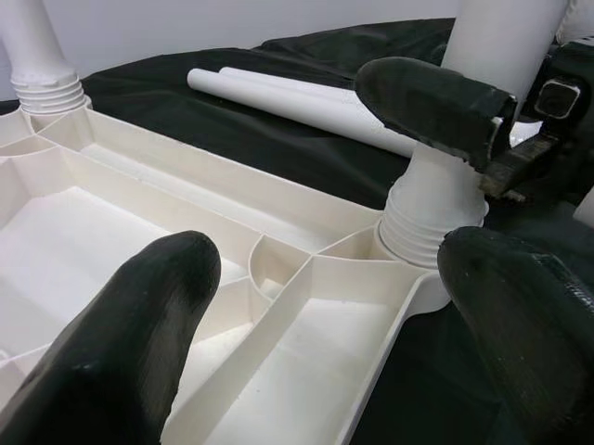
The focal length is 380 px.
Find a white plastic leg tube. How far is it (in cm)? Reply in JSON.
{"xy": [46, 83], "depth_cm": 35.6}
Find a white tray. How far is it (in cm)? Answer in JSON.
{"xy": [303, 319], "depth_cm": 21.7}
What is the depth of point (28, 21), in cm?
34.3
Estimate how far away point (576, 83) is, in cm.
12.2
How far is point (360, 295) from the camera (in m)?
0.22
